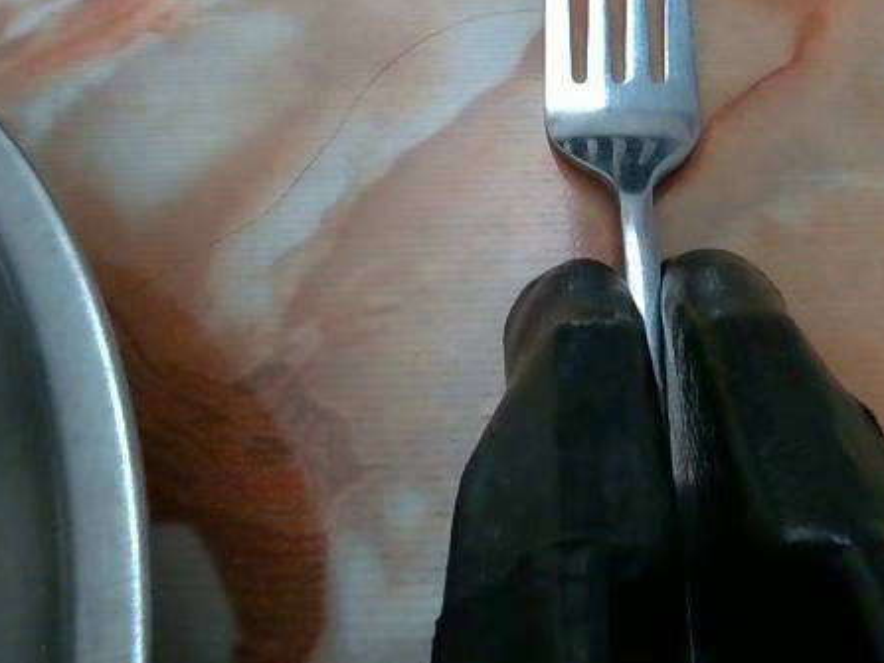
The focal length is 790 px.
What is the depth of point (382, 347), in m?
0.10
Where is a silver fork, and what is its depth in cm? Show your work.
Position in the image: (629, 129)
Edge pixels: (546, 130), (700, 121)
Size in the image = √((700 − 546)² + (130 − 121)²) = 154 px
True size ≈ 2.4 cm
Distance = focal length × true size ÷ size in the image = 790 × 2.4 ÷ 154 = 12.3 cm
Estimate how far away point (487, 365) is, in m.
0.10
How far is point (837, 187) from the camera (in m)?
0.11
